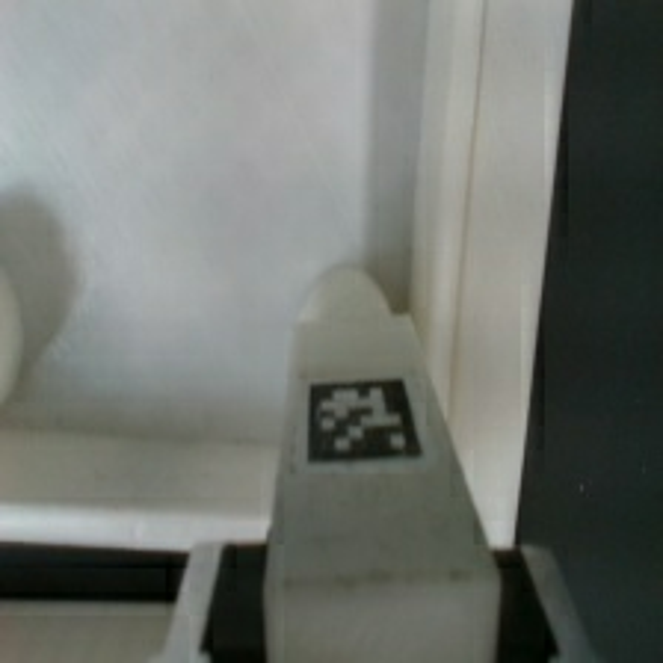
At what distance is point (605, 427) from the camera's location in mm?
161

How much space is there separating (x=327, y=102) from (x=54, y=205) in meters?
0.08

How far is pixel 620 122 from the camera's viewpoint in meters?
0.14

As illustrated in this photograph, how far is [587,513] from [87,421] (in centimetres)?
17.0

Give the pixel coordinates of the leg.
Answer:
[371, 445]

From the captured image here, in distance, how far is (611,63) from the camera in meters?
0.14

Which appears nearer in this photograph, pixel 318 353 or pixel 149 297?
pixel 318 353

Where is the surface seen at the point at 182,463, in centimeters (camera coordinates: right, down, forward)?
(-4.9, 2.4, 14.8)

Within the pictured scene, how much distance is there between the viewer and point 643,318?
15.5 cm

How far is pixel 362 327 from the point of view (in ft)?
0.35

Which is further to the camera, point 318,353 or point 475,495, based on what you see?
point 475,495

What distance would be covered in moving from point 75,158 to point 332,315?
0.08 m

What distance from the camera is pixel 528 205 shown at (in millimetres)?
116

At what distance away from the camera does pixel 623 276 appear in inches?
5.96

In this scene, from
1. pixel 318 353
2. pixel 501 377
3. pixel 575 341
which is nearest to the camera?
pixel 318 353

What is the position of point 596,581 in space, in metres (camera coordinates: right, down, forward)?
(0.095, 0.053, 0.172)

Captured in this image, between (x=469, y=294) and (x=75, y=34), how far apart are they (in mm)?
113

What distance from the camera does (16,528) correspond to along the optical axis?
13.5 cm
